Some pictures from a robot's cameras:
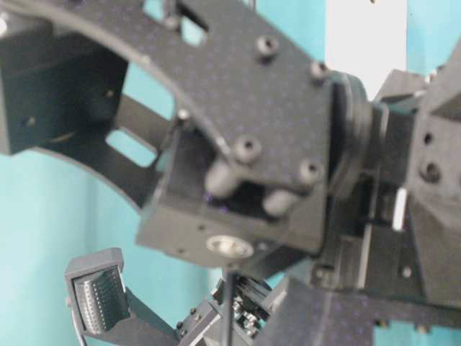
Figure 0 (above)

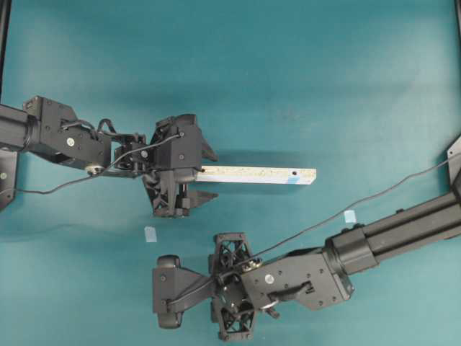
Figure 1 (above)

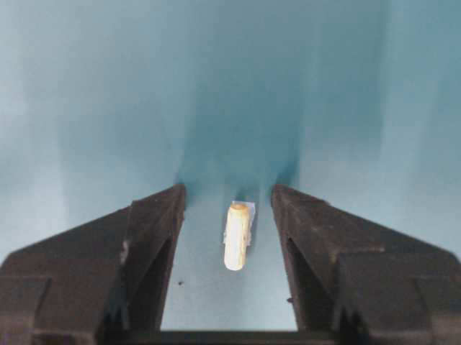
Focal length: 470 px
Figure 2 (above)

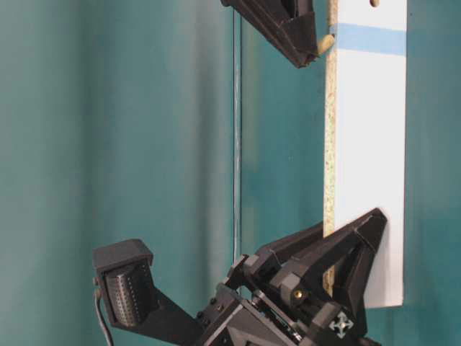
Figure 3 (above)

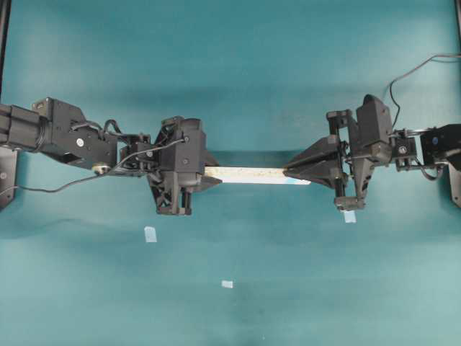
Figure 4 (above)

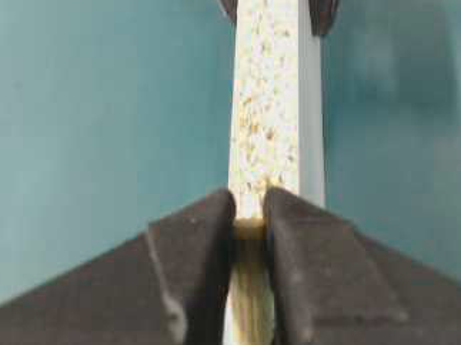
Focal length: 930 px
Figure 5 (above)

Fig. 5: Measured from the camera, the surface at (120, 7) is 33 cm away.
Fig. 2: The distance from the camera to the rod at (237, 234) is 15 cm.
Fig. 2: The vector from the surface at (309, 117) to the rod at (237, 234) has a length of 4 cm.
